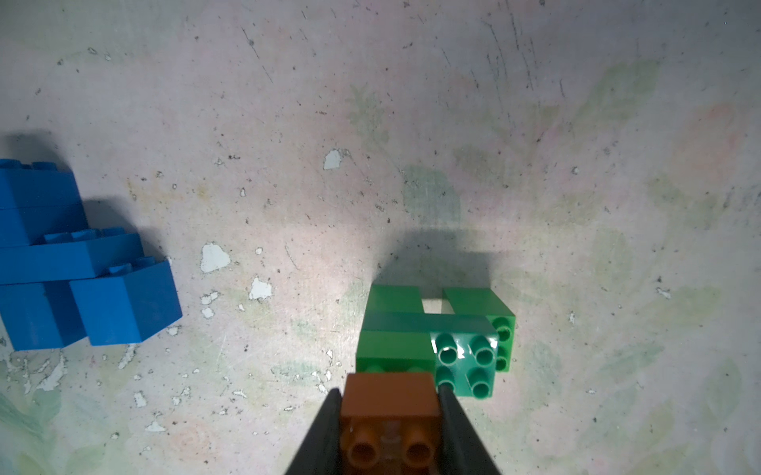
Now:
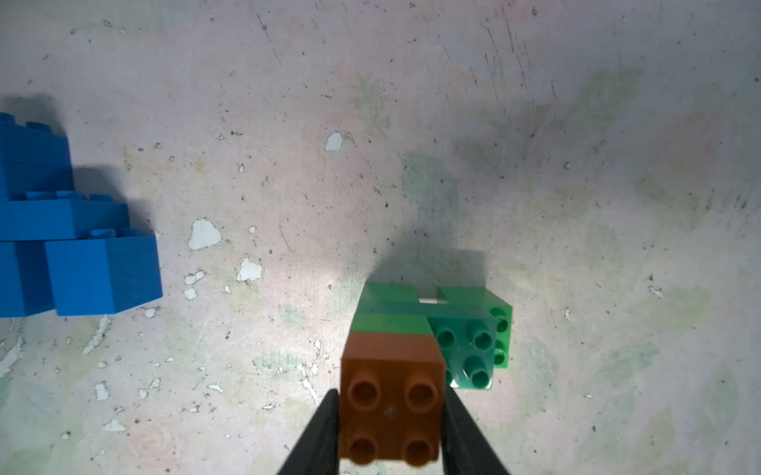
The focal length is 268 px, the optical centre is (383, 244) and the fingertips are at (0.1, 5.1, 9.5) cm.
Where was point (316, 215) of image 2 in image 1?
[319, 234]
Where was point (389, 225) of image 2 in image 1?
[392, 240]
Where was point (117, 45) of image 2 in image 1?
[105, 73]
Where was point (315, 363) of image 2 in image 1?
[329, 370]
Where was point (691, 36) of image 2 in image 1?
[721, 16]
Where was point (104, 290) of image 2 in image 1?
[129, 321]
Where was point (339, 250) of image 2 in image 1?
[344, 266]
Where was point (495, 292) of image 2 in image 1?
[500, 298]
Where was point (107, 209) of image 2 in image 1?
[120, 242]
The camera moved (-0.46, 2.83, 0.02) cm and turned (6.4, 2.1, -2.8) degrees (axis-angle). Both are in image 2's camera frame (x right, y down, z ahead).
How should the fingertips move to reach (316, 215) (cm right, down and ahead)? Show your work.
In image 1: (319, 234)
Lens distortion: small
With the camera's turn undone = (319, 234) rotated by (-6.4, -2.1, 2.8) degrees = (308, 261)
Parallax in y = 261 − 215 = 46 px
Pixels from centre = 261 − 244 = 17 px
Depth = (focal length × move down − pixels from centre × move ahead) / parallax = (268 × 2.83 − 17 × 0.02) / 46 = (758.44 − 0.34) / 46 = 758.1 / 46 = 16.5 cm
Right of the camera = (x − centre x) × depth / focal length = (316 − 383) × 16.5 / 268 = -4.1 cm
Down from the camera = (y − centre y) × depth / focal length = (215 − 244) × 16.5 / 268 = -1.8 cm
From the fingertips = (right, down, depth) − fingertips = (-4.1, -1.8, 16.5) − (0.1, 5.1, 9.5) = (-4.2, -6.9, 7.0) cm
Would closing now pinch that exact spot? no
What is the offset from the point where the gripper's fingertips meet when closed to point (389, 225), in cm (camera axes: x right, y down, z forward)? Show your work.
In image 1: (392, 240)
Lens distortion: small
With the camera's turn undone = (392, 240) rotated by (-6.4, -2.1, 2.8) degrees = (382, 270)
Parallax in y = 270 − 225 = 45 px
Pixels from centre = 270 − 244 = 26 px
Depth = (focal length × move down − pixels from centre × move ahead) / parallax = (268 × 2.83 − 26 × 0.02) / 45 = (758.44 − 0.52) / 45 = 757.92 / 45 = 16.8 cm
Right of the camera = (x − centre x) × depth / focal length = (389 − 383) × 16.8 / 268 = 0.4 cm
Down from the camera = (y − centre y) × depth / focal length = (225 − 244) × 16.8 / 268 = -1.2 cm
From the fingertips = (right, down, depth) − fingertips = (0.4, -1.2, 16.8) − (0.1, 5.1, 9.5) = (0.3, -6.3, 7.3) cm
Would closing now pinch that exact spot? no
